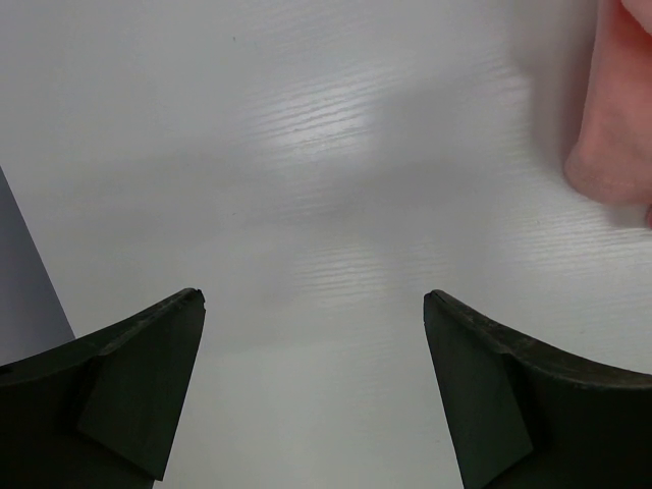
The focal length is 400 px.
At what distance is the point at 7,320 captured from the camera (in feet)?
0.965

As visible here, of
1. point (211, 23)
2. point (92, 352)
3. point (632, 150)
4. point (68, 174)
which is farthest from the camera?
point (68, 174)

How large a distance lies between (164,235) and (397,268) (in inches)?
6.24

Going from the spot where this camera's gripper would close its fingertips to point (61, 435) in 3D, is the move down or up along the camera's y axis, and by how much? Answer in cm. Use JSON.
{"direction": "down", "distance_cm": 1.7}

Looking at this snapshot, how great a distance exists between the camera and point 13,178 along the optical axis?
0.274 meters

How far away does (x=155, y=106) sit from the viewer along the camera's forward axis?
24.6cm

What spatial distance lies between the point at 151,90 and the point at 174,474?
0.308m

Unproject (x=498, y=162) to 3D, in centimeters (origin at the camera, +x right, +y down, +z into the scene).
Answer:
(9.7, -5.0, 22.7)

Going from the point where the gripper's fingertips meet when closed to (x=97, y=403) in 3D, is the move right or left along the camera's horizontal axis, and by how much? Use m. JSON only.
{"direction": "left", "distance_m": 0.042}

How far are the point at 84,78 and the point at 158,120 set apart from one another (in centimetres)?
5.3

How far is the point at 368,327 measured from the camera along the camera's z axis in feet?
0.888

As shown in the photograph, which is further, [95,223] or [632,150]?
[95,223]

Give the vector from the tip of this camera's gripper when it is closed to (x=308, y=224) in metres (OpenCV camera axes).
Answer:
(-0.007, -0.033, 0.105)

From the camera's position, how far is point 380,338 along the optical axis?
27.2 centimetres

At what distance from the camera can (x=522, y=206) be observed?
233 millimetres

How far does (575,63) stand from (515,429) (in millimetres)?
208

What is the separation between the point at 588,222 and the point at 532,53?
101 mm

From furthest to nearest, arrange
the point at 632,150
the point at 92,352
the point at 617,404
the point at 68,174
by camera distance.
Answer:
1. the point at 68,174
2. the point at 632,150
3. the point at 92,352
4. the point at 617,404

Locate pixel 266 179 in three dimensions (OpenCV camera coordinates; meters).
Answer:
(-0.039, -0.044, 0.250)

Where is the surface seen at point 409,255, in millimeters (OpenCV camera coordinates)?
(50, 3, 252)

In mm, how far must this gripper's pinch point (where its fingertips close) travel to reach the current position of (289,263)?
117

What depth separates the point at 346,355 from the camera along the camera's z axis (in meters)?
0.279

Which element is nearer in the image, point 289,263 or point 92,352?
point 92,352

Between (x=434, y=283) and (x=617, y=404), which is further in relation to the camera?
(x=434, y=283)

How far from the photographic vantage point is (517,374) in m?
0.077

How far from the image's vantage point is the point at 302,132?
23.8 centimetres

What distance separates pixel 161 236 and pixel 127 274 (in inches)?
1.65
